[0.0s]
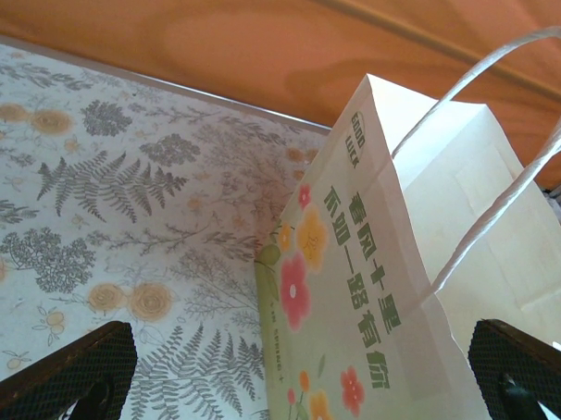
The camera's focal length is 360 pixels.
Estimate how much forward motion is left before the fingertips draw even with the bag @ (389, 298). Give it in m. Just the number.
0.079
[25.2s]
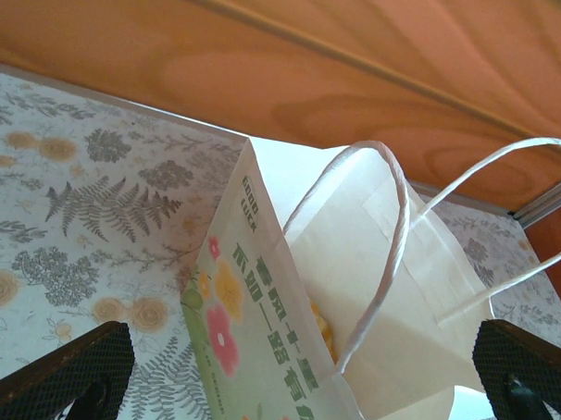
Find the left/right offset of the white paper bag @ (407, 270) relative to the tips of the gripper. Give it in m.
0.083 right
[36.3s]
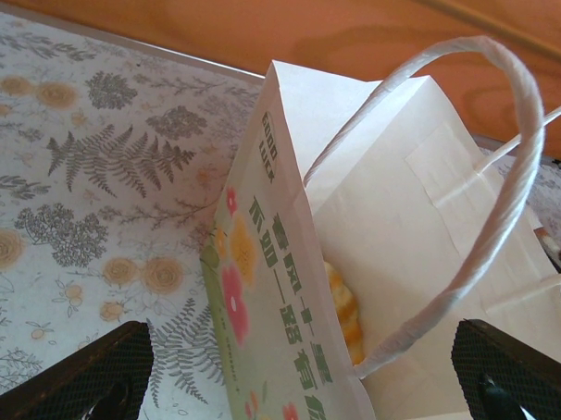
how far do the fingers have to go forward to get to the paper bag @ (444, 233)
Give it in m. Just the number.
0.142
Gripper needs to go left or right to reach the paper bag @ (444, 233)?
right
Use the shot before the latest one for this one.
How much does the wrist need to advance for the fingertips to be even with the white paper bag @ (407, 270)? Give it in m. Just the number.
0.161
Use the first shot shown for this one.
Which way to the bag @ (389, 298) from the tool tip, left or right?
right
